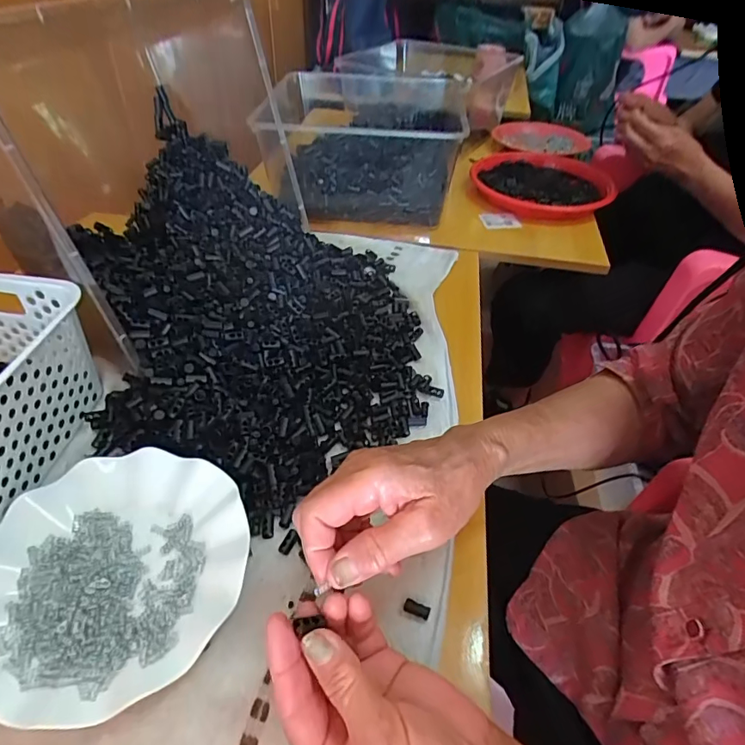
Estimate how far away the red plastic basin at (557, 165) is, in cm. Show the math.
Edges: (470, 179), (617, 192)
Real span ≈ 26.4 cm
Span in pixels = √((617 − 470)² + (192 − 179)²) = 148 px
Focal length ≈ 490 px
Distance = focal length × real span ÷ span in pixels = 490 × 26.4 ÷ 148 = 87.4 cm
